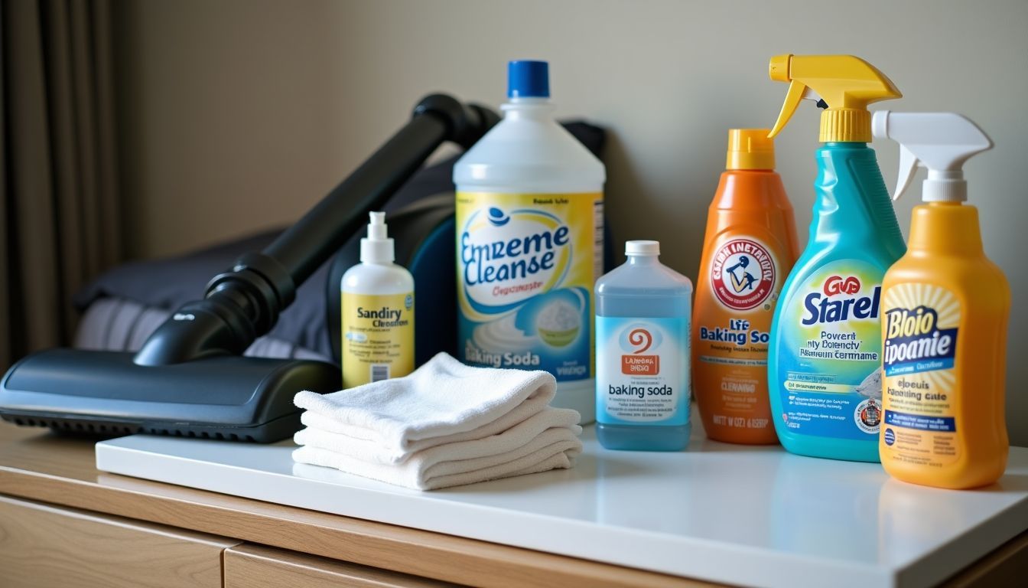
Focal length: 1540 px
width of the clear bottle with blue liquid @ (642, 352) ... 0.064 m
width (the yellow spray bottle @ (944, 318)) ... 0.080 m
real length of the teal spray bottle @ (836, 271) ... 0.274 m
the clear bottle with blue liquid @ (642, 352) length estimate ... 0.147 m
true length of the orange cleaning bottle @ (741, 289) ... 0.227 m
